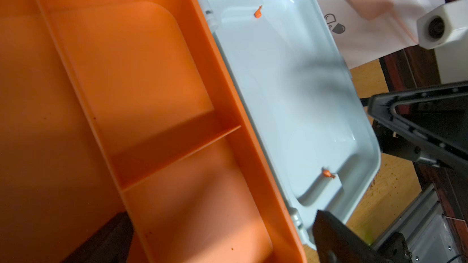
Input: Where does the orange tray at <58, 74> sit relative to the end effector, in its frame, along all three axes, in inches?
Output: 3.4 to the left, 2.3 up, 1.5 forward
